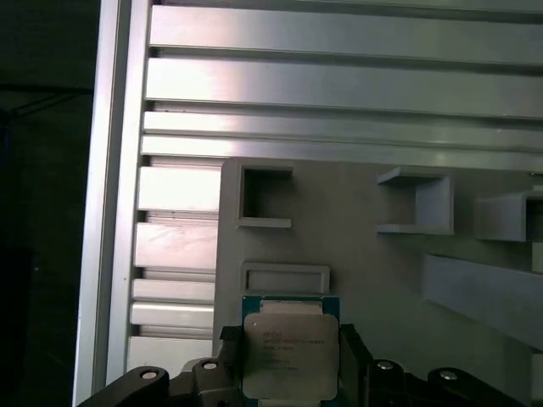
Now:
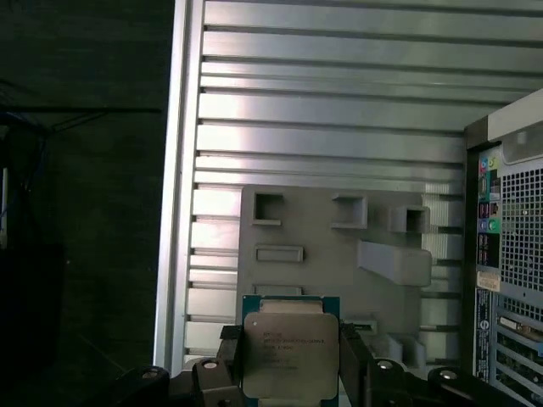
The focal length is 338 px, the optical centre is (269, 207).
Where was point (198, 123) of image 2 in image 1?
[149, 55]
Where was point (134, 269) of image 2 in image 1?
hidden
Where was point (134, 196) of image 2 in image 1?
hidden
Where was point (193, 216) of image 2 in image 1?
[139, 212]
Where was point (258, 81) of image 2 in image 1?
out of view
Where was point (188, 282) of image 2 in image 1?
[130, 326]
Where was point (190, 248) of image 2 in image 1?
[134, 268]
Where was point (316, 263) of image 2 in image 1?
[351, 294]
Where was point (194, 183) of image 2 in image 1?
[142, 156]
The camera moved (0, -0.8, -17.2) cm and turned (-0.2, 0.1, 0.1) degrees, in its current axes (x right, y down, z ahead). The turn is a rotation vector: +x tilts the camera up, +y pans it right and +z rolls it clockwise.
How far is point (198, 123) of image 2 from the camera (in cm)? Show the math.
Match in image 1: (149, 55)
Lens distortion: small
Corrected for the turn = (149, 55) rotated by (0.2, -0.1, -0.1) degrees = (148, 54)
Parallax in y = 54 - 123 = -69 px
Pixels from centre = 54 - 207 = -153 px
Depth = (focal length × move down - pixels from centre × move ahead) / parallax = (338 × (-0.8) - (-153) × (-17.2)) / (-69) = (-270.4 - 2631.6) / (-69) = -2902 / (-69) = 42.1 cm
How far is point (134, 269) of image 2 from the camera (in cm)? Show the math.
Match in image 1: hidden, so can't triangulate
Estimated depth ≈ 124.1 cm
